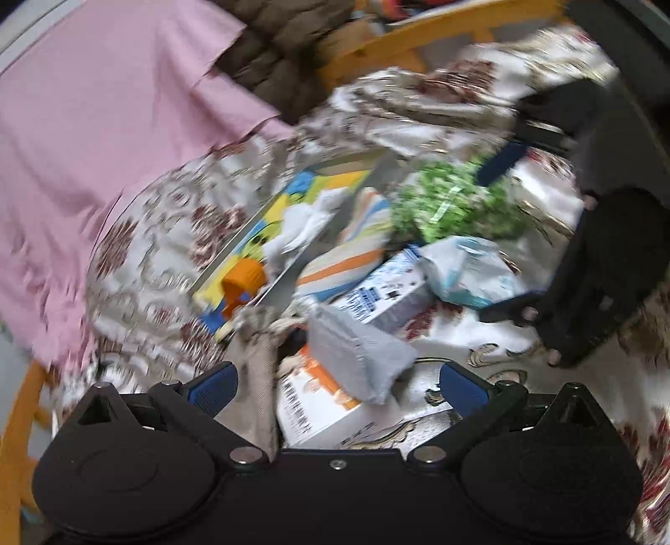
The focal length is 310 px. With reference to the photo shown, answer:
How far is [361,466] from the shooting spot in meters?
0.058

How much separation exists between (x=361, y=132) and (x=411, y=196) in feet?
1.008

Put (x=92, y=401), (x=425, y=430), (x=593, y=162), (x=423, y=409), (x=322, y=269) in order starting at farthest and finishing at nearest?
(x=322, y=269) → (x=423, y=409) → (x=425, y=430) → (x=593, y=162) → (x=92, y=401)

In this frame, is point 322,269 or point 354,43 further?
point 354,43

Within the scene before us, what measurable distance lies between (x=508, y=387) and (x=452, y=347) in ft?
0.492

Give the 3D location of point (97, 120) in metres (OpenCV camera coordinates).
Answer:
(-0.823, -0.577, 0.710)

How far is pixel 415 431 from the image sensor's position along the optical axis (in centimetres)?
15.9

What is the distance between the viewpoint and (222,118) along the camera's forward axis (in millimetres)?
738

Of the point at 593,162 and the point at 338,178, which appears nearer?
the point at 593,162

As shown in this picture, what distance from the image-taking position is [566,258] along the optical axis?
113mm

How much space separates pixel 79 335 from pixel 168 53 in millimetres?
853

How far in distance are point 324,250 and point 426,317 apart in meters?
0.166

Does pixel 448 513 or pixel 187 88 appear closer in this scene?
pixel 448 513

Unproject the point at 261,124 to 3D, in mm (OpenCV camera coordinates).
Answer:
(-213, -454, 759)

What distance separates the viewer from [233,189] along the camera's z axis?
0.629 meters

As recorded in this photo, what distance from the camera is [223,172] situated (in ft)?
2.106

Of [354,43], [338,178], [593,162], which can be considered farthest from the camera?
[354,43]

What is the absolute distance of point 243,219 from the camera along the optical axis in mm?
627

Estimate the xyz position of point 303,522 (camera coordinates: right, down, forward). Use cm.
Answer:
(-0.6, 3.9, 4.2)

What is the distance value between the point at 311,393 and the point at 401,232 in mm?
184

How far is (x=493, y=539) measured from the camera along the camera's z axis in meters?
0.034

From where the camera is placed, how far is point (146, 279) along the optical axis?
52.9 centimetres

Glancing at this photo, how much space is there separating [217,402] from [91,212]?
3.415 ft
